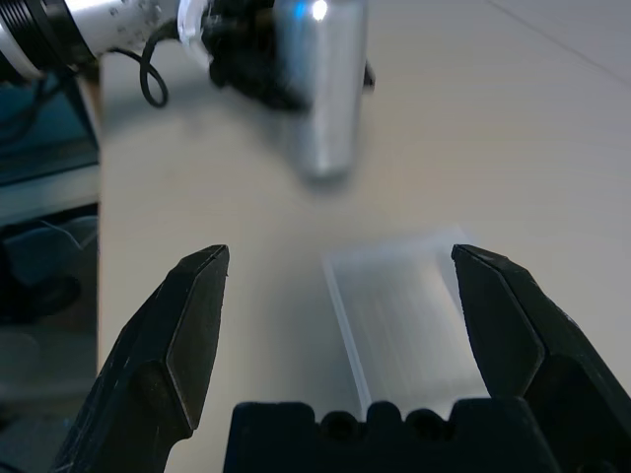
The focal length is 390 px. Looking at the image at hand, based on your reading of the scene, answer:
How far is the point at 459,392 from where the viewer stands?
229mm

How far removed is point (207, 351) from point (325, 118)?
214 mm

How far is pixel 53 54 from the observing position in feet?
1.042

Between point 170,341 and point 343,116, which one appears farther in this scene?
point 343,116

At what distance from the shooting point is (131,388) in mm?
71

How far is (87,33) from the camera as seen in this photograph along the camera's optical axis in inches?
12.35

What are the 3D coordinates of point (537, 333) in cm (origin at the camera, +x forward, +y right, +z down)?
(7.9, 4.7, 2.0)

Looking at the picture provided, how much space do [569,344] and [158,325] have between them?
84 millimetres

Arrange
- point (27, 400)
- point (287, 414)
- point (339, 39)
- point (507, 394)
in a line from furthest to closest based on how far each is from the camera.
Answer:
point (27, 400) → point (339, 39) → point (507, 394) → point (287, 414)

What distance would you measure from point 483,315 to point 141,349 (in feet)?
0.271

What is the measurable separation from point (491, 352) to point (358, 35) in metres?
0.217

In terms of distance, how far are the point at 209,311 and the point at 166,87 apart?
0.422 meters

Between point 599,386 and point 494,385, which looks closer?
point 599,386

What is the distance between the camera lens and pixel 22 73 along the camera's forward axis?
32.2 cm

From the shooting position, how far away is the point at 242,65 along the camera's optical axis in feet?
0.893

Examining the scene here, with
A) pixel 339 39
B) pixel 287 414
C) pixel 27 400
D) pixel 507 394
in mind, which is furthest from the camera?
pixel 27 400

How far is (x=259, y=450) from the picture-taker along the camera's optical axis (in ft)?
0.180

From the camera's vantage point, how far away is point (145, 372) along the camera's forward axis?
0.243 ft

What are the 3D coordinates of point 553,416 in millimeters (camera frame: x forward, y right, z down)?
(77, 49, 36)

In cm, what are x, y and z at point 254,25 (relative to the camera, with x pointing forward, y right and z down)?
(27.5, -3.9, -15.1)

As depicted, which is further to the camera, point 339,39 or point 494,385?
point 339,39

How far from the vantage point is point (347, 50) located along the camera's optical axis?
24.6cm

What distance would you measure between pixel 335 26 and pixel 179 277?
20.1 cm
